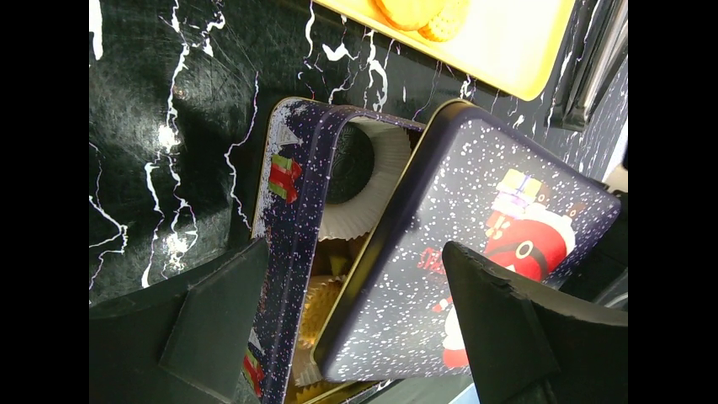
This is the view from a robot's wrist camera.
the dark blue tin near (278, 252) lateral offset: 37 mm left
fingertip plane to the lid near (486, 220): 27 mm
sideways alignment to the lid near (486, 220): 70 mm right
